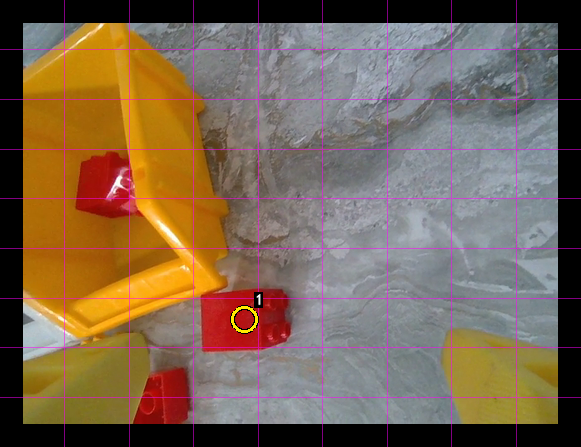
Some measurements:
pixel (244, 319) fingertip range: 86 millimeters
